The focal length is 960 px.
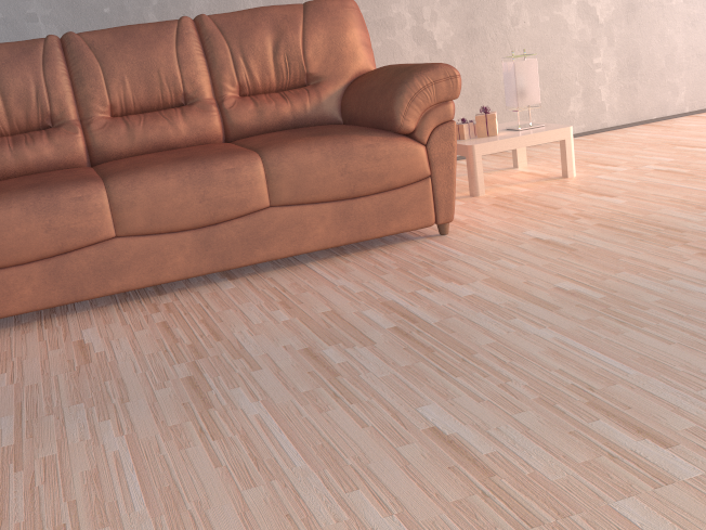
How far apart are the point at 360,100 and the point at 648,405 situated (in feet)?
7.53

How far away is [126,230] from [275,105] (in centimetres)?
101

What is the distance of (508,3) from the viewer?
556 centimetres

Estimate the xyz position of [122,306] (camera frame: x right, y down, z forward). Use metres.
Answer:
(-0.82, 0.15, 3.42)

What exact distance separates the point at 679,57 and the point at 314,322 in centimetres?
402

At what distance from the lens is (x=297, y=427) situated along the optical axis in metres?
2.14

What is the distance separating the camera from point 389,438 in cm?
202

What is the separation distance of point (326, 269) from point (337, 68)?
1.11m

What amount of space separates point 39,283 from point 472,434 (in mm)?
1893

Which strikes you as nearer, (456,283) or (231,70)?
(456,283)

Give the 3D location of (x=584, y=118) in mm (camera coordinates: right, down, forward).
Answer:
(1398, -881, 5857)

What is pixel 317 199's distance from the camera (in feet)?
11.7

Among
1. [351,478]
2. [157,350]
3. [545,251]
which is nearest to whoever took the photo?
[351,478]

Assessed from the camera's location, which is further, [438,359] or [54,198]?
[54,198]

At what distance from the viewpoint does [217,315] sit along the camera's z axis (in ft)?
10.3

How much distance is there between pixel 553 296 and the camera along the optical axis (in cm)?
282

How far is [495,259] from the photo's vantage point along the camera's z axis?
3325 millimetres

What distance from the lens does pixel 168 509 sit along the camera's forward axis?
184cm

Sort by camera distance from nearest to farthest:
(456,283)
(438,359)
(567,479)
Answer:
(567,479)
(438,359)
(456,283)

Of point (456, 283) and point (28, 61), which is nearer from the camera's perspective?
point (456, 283)

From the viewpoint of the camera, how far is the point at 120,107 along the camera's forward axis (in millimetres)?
3971

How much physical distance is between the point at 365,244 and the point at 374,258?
0.84 ft

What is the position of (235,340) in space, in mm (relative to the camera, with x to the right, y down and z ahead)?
(-348, 225, 2835)
